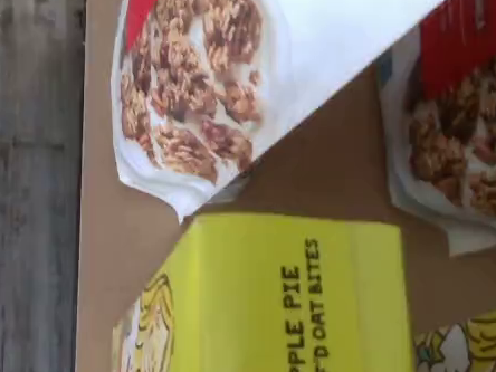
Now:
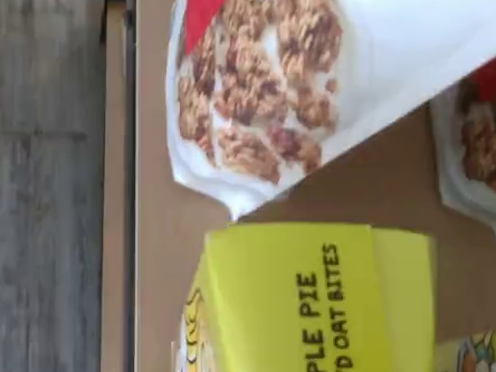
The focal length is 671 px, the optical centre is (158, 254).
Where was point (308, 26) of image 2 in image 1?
[231, 16]
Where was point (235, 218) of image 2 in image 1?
[180, 218]
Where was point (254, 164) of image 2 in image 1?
[192, 163]
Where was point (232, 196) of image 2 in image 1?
[176, 195]
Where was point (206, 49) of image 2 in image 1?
[142, 45]
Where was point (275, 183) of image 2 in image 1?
[214, 182]
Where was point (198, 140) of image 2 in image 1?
[138, 138]
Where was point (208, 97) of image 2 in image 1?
[145, 94]
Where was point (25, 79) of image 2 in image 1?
[3, 91]
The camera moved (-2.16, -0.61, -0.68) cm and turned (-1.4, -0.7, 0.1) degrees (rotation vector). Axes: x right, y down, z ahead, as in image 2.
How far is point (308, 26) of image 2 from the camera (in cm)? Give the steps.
In image 1: (231, 16)
Lens distortion: small
Without the rotation = (231, 16) rotated by (1.4, 0.7, -0.1) degrees = (240, -3)
Disparity in x = 240 - 308 = -68 px
Pixels from centre = 240 - 158 = 82 px
Depth = (focal length * move right - pixels from centre * move ahead) / disparity = (671 * (-2.16) - 82 * (-0.68)) / (-68) = (-1449.36 - (-55.76)) / (-68) = -1393.6 / (-68) = 20.5 cm
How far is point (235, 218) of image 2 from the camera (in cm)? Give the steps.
In image 1: (180, 218)
Lens distortion: small
Without the rotation = (180, 218) rotated by (1.4, 0.7, -0.1) degrees = (188, 201)
Disparity in x = 188 - 235 = -47 px
Pixels from centre = 188 - 158 = 30 px
Depth = (focal length * move right - pixels from centre * move ahead) / disparity = (671 * (-2.16) - 30 * (-0.68)) / (-47) = (-1449.36 - (-20.4)) / (-47) = -1428.96 / (-47) = 30.4 cm
